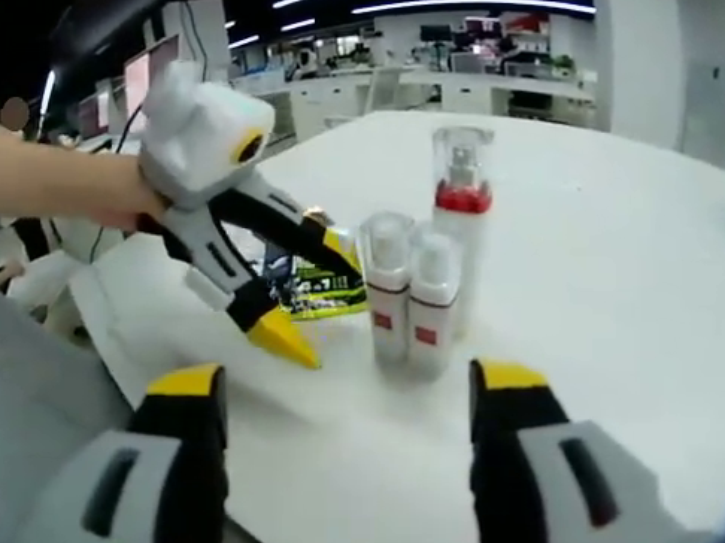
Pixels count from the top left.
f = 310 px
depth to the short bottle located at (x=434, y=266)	0.17 m
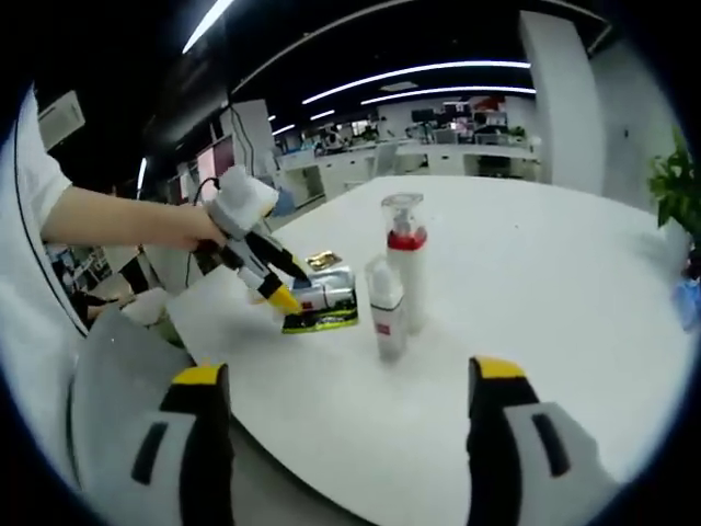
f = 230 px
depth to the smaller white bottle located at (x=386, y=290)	0.21 m
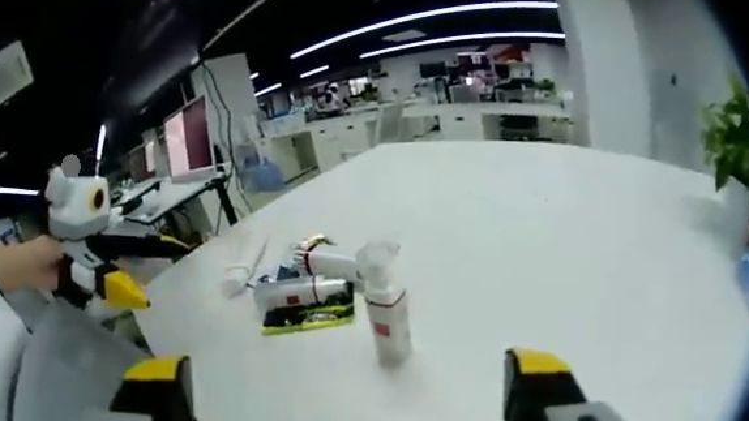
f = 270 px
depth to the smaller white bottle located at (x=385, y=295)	0.20 m
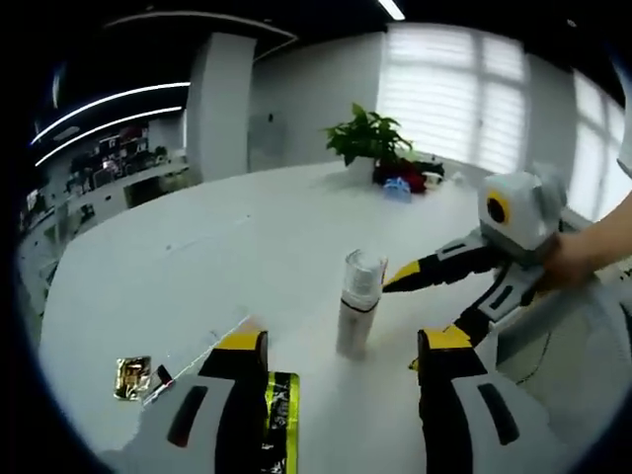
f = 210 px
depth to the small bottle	0.15 m
